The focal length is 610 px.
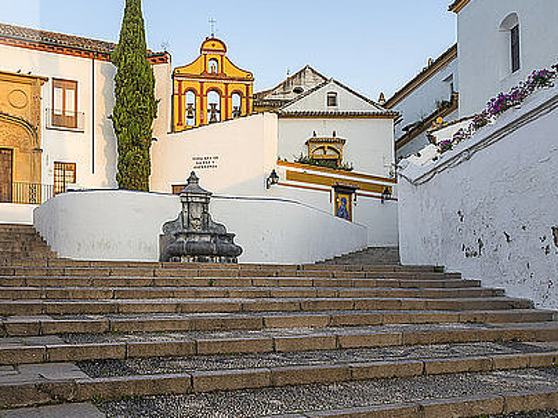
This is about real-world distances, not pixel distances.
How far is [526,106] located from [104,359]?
6.16m

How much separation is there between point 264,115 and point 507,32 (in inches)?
315

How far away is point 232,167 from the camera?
65.8 ft

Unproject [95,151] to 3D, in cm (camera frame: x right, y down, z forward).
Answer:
(-673, -213, 2227)

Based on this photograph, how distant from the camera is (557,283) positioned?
7430 mm

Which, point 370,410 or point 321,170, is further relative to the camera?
point 321,170

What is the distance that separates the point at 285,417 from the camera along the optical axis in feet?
11.0

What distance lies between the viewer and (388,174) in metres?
25.1

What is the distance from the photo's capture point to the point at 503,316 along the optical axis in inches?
277

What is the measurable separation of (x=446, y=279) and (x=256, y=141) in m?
11.5

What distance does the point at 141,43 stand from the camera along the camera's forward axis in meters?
22.4

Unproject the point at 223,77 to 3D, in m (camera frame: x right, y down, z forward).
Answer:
(-2.62, -6.12, 28.63)

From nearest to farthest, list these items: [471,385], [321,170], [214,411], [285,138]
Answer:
[214,411], [471,385], [321,170], [285,138]

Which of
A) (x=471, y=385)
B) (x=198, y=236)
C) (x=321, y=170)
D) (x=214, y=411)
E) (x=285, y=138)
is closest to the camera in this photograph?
(x=214, y=411)

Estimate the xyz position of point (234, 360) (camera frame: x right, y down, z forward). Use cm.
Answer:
(-34, 113, 454)

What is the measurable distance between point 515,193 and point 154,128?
55.3ft

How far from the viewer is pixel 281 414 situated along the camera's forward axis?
341 centimetres

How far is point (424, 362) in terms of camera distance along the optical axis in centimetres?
471

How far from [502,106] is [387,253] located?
736 centimetres

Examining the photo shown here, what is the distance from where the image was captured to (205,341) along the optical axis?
474 cm

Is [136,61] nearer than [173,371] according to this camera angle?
No

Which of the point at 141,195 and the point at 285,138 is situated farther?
the point at 285,138

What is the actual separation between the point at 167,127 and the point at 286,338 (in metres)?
18.8
